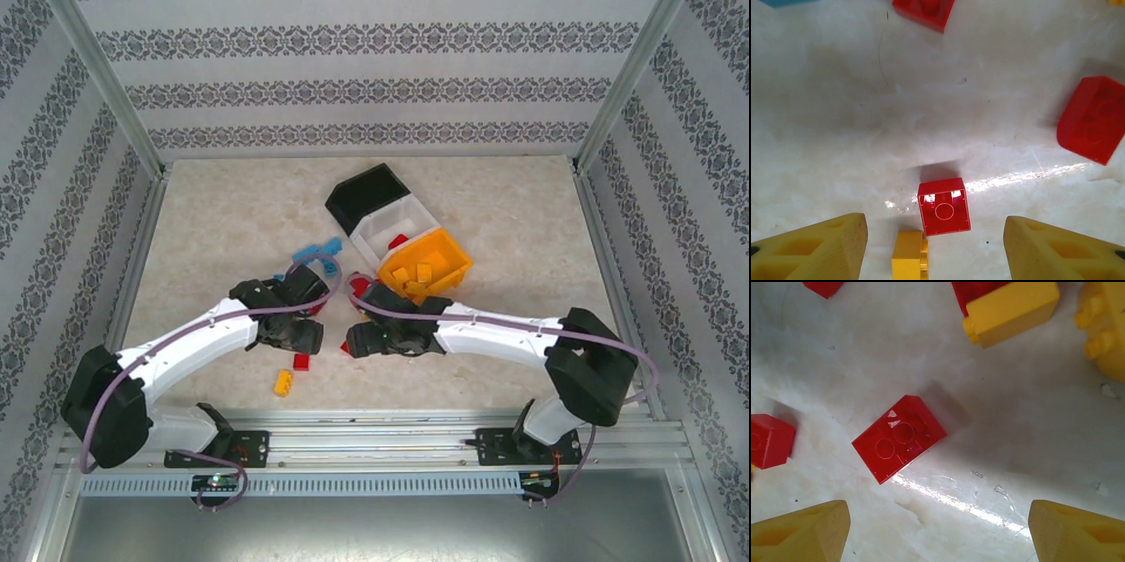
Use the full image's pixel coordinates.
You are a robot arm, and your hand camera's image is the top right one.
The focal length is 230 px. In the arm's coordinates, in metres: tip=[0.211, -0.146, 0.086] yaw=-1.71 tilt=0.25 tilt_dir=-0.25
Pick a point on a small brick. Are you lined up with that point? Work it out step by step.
Small brick: at (944, 206)
Spot straight below the gripper: (932, 167)
Offset right in the image: about 0.008 m
Offset up in the image: about -0.021 m
Image right, in the arm's axes = (cos(yaw), sin(yaw)) = (cos(-1.71), sin(-1.71)) = (-0.139, -0.990)
Image up, in the arm's axes = (-sin(yaw), cos(yaw)) = (0.990, -0.139)
Move = offset right * image right + offset up * image up = 0.008 * (-0.139, -0.990) + (-0.021) * (0.990, -0.139) = (-0.022, -0.005) m
Goal = tip + move = (0.211, -0.146) + (-0.022, -0.005) = (0.189, -0.151) m
Distance to move = sqrt((-0.022)^2 + (-0.005)^2) = 0.023 m
Lined up (within 0.02 m)? 0.023 >= 0.02, so no
